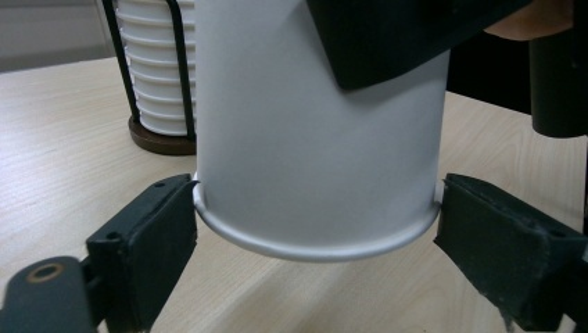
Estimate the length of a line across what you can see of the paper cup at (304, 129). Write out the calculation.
Physical span: about 6.7 cm
Endpoints: (198, 129), (440, 131)
Apparent span = sqrt((440 - 198)^2 + (131 - 129)^2) = 242 px
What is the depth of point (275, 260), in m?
0.176
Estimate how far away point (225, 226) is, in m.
0.084
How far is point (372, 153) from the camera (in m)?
0.071
